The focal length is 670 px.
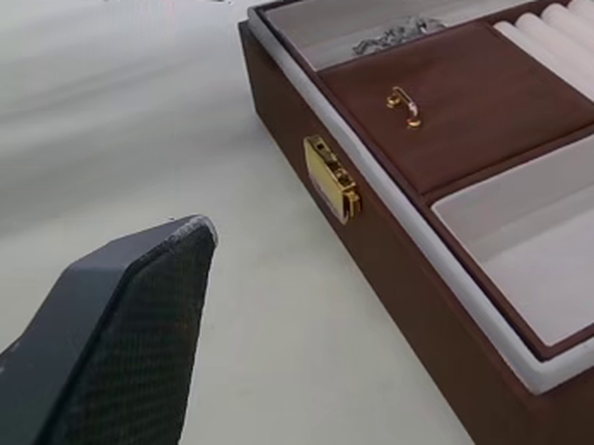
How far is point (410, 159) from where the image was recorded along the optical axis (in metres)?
0.21

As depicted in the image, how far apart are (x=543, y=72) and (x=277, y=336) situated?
5.42 inches

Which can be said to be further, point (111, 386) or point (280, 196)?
point (280, 196)

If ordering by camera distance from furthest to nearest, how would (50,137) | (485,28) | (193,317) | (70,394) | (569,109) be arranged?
(50,137) → (485,28) → (569,109) → (193,317) → (70,394)

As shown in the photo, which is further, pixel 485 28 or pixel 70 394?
pixel 485 28

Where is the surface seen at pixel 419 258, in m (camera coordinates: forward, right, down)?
(0.194, 0.036, 0.011)

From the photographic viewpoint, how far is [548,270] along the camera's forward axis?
7.59 inches

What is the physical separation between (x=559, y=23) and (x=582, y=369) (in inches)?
6.54

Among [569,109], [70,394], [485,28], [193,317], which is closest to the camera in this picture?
[70,394]

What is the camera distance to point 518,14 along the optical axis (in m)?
0.27

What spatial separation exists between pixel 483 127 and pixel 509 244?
0.135 feet

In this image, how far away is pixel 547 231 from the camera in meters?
0.21

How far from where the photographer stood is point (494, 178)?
201 millimetres

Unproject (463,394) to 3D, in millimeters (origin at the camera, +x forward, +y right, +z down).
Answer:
(194, 49, 51)

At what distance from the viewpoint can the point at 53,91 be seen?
0.38 metres

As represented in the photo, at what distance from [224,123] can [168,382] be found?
262mm

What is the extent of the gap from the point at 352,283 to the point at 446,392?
60mm

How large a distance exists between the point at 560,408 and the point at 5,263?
0.738 feet

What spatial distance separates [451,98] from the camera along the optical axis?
230 millimetres

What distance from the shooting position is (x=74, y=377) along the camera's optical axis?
6.5cm

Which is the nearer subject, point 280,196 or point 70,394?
point 70,394

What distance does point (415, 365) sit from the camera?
225 millimetres

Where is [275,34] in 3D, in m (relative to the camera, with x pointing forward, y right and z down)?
(0.284, -0.009, -0.080)
